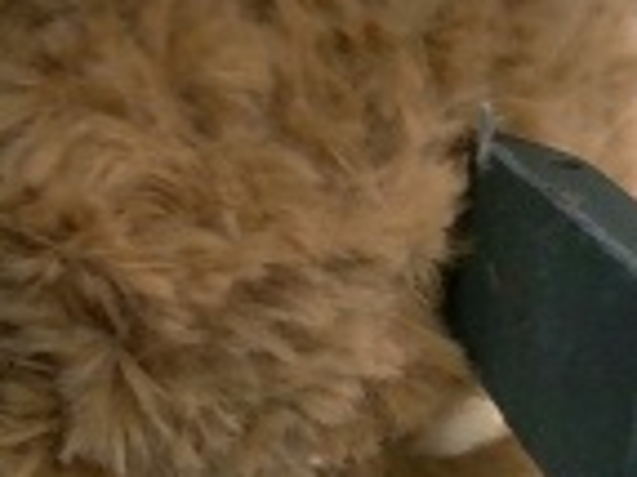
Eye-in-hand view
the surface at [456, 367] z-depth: 10 cm.
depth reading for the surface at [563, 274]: 8 cm.
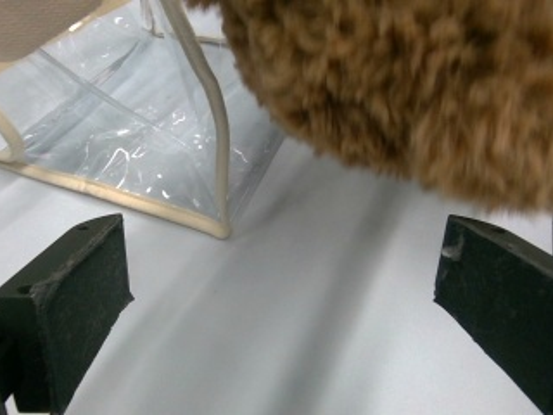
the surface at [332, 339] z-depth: 21 cm.
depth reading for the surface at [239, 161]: 30 cm.
